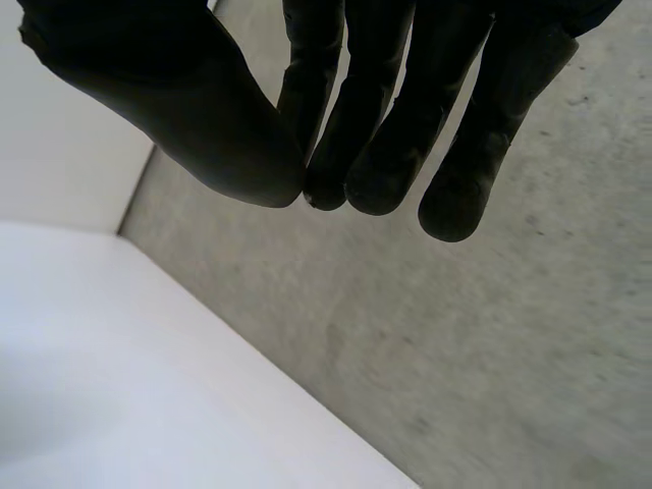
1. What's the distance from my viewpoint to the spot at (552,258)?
52.3 cm
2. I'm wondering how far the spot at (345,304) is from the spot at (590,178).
38.6 cm
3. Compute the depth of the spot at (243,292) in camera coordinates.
75.8 cm
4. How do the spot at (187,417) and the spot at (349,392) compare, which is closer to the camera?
the spot at (187,417)
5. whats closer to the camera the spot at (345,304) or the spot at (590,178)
the spot at (590,178)
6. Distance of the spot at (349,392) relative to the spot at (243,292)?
26.8 cm
